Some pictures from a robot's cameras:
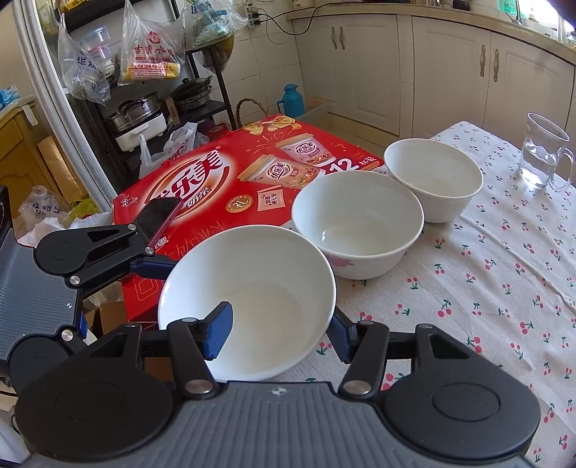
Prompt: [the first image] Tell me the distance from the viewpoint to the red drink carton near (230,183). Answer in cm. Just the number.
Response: 41.8

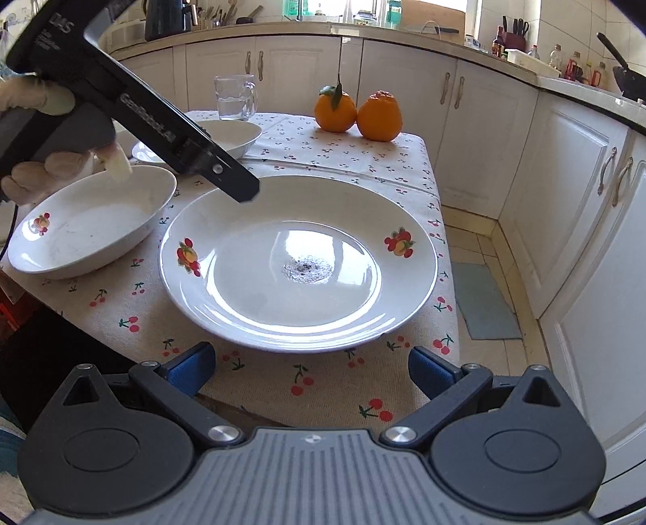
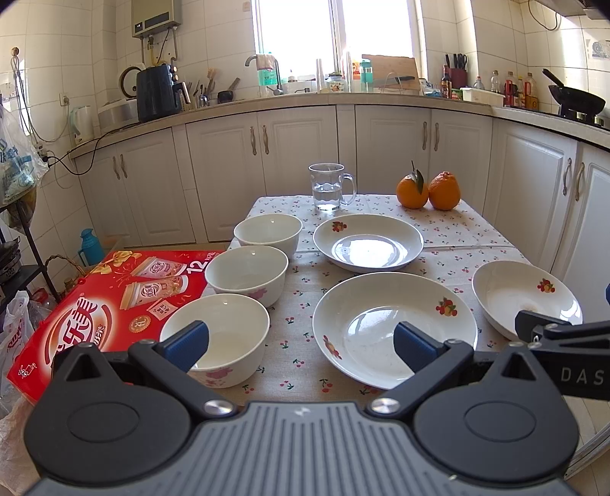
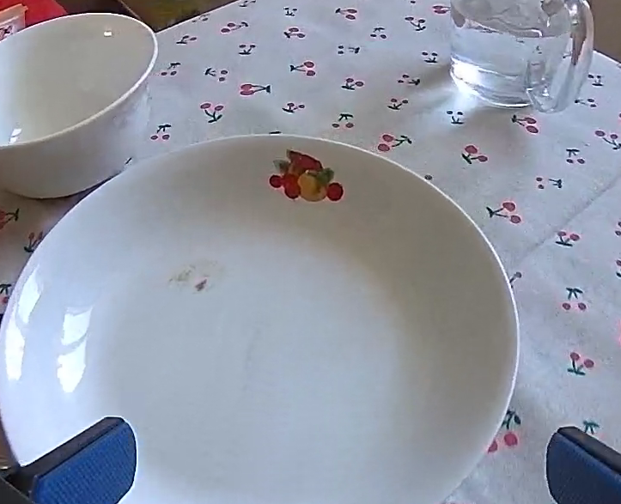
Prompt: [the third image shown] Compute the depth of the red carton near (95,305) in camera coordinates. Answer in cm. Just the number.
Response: 42.1

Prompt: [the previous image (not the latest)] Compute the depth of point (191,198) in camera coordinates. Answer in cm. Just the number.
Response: 144.5

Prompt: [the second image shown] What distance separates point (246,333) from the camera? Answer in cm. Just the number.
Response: 15.4

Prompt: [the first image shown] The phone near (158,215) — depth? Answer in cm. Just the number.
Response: 38.2

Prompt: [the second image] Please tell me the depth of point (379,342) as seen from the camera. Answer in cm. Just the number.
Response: 17.1

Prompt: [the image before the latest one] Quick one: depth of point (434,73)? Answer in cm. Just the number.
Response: 141.6

